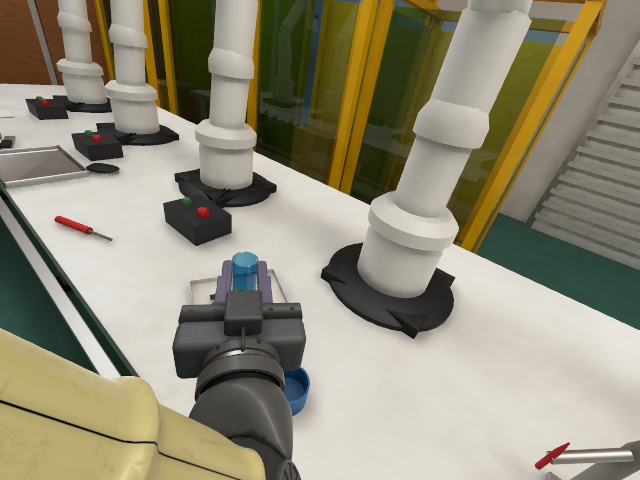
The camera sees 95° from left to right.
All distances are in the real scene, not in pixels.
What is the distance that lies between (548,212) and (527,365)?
3.341 metres

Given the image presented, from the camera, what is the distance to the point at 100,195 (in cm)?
104.1

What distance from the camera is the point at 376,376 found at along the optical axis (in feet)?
2.023

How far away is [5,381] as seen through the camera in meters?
0.077

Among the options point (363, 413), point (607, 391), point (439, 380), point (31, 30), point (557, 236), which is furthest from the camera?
point (557, 236)

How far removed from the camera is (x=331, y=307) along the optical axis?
763 mm

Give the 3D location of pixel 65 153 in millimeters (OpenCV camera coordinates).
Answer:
(-1081, -367, 1241)

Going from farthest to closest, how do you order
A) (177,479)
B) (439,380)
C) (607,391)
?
(607,391)
(439,380)
(177,479)

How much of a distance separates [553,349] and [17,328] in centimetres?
214.4

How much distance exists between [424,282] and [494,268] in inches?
17.66

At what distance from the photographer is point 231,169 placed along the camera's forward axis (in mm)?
1125

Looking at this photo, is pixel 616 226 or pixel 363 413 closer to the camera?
pixel 363 413

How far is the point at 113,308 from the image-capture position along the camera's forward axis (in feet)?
2.142

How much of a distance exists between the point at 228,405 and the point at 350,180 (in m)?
1.962

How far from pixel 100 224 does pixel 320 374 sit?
80.9 centimetres

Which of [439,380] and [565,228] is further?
[565,228]

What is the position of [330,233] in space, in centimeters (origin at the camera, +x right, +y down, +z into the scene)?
(3.9, -2.4, 107.7)

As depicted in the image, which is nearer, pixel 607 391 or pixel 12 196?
pixel 607 391

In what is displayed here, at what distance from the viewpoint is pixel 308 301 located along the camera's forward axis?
2.520 feet

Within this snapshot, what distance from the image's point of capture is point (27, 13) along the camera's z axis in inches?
102.88

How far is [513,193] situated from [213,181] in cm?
363.7

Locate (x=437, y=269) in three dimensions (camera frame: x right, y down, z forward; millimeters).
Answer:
(373, 94, 929)

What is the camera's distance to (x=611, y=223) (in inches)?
116.09
